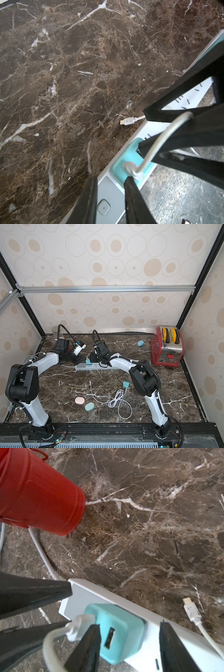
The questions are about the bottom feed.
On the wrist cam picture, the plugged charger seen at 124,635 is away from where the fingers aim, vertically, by 13 mm down.
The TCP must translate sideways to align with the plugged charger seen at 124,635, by 4 mm to the left.
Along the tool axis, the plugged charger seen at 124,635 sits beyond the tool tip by 6 mm.
